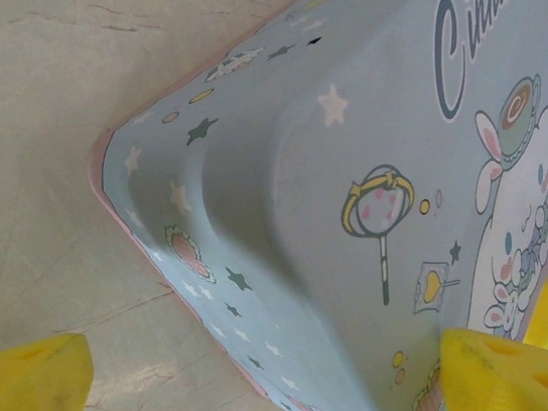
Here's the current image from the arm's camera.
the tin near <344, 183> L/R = Right
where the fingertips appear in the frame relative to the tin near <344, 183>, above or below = Below
